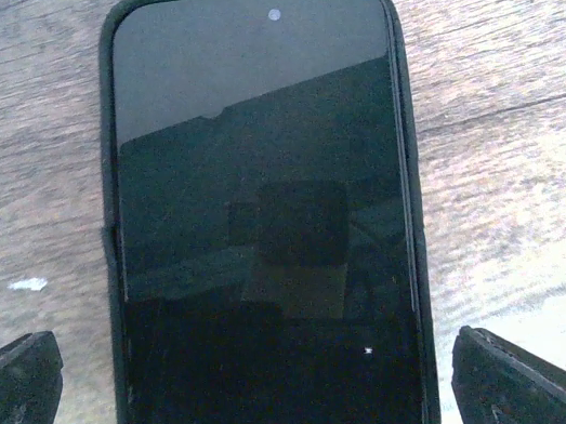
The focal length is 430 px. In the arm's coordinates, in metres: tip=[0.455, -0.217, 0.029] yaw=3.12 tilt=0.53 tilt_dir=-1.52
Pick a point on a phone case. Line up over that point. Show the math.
Phone case: pixel (127, 5)
Going straight down, the gripper lands at: (256, 350)
Offset right in the picture ≈ -0.032 m
Offset up in the picture ≈ 0.085 m
Picture right, in the arm's axes = (cos(yaw), sin(yaw)) = (cos(3.12), sin(3.12)) = (-1.000, 0.022)
Picture up, in the arm's axes = (-sin(yaw), cos(yaw)) = (-0.022, -1.000)
Move = offset right · picture right + offset up · picture up = -0.032 · (-1.000, 0.022) + 0.085 · (-0.022, -1.000) = (0.030, -0.086) m
Goal = tip + move = (0.455, -0.217) + (0.030, -0.086) = (0.485, -0.303) m
Distance to move = √(0.030² + (-0.086)²) = 0.091 m
Already lined up (within 0.02 m)? 0.091 ≥ 0.02, so no
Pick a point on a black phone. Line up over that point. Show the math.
Black phone: pixel (272, 312)
Going straight down, the gripper lands at: (256, 350)
Offset right in the picture ≈ 0.004 m
Offset up in the picture ≈ 0.009 m
Picture right, in the arm's axes = (cos(yaw), sin(yaw)) = (cos(3.12), sin(3.12)) = (-1.000, 0.022)
Picture up, in the arm's axes = (-sin(yaw), cos(yaw)) = (-0.022, -1.000)
Move = offset right · picture right + offset up · picture up = 0.004 · (-1.000, 0.022) + 0.009 · (-0.022, -1.000) = (-0.004, -0.009) m
Goal = tip + move = (0.455, -0.217) + (-0.004, -0.009) = (0.451, -0.226) m
Distance to move = √((-0.004)² + (-0.009)²) = 0.010 m
Already lined up (within 0.02 m)? 0.010 < 0.02, so yes
